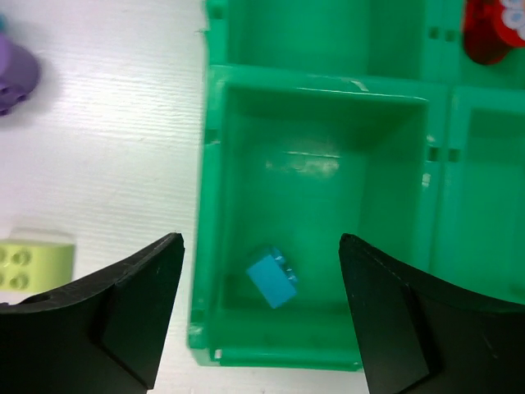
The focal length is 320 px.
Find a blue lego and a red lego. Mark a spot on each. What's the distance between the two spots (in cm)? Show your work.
Blue lego: pixel (272, 277), depth ≈ 20.5 cm
Red lego: pixel (492, 33), depth ≈ 21.8 cm
Gap across the image ≈ 22.2 cm
Depth gap = 21.8 - 20.5 = 1.3 cm
Distance = √(gap across the image² + depth gap²) = √(22.2² + 1.3²) = 22.2 cm
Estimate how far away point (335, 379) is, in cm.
24.4
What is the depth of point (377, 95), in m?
0.157
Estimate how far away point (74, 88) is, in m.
0.229
